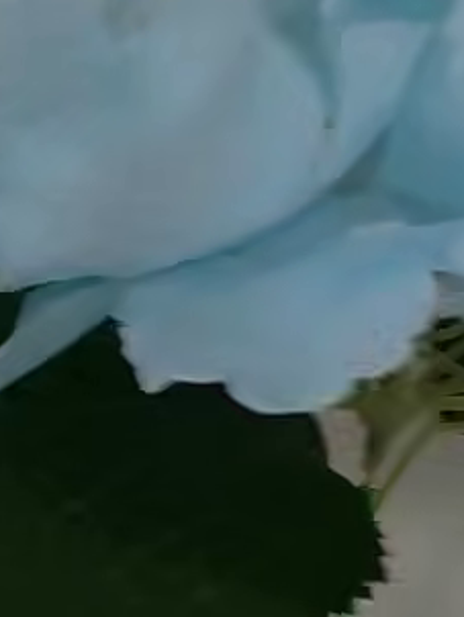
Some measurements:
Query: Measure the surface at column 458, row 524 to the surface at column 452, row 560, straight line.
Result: 1cm
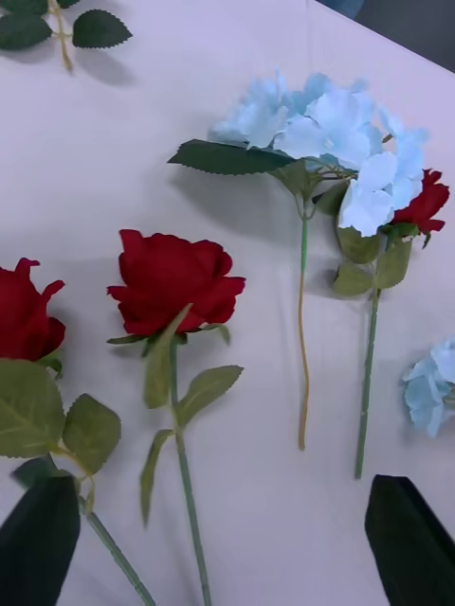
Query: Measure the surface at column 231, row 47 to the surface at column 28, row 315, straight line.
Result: 31cm
